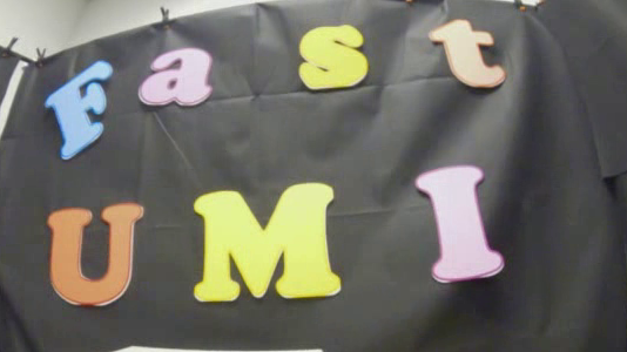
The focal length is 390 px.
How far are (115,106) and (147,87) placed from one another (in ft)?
0.38

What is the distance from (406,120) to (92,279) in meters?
0.94

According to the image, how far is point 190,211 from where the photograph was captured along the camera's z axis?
0.91m

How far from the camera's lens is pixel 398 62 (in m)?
0.99

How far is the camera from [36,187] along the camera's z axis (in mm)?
892

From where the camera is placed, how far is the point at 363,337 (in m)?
0.73

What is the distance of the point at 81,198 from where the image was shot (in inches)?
35.71

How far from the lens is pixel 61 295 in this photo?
0.79 metres

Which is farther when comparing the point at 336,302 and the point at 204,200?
the point at 204,200

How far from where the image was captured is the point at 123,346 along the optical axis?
77.1 centimetres

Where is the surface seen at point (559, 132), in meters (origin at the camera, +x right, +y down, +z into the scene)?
(0.640, -0.164, 0.829)

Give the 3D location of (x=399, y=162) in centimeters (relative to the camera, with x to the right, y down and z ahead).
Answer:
(20.7, -4.1, 88.6)

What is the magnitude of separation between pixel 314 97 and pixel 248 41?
32.2 centimetres

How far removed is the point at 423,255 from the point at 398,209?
0.437 feet

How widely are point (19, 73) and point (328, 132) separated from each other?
1.18 metres

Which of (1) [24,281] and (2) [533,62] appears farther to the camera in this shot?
(2) [533,62]

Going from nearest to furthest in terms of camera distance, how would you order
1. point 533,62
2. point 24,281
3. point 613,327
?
point 613,327, point 24,281, point 533,62

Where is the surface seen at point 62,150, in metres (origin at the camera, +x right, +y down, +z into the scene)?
(-0.749, -0.124, 0.946)

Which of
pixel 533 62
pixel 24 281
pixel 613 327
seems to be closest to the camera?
pixel 613 327

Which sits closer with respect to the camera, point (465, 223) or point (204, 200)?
point (465, 223)

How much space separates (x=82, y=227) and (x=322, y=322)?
70.2 centimetres

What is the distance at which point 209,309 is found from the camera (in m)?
0.81

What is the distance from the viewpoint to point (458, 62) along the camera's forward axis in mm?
961
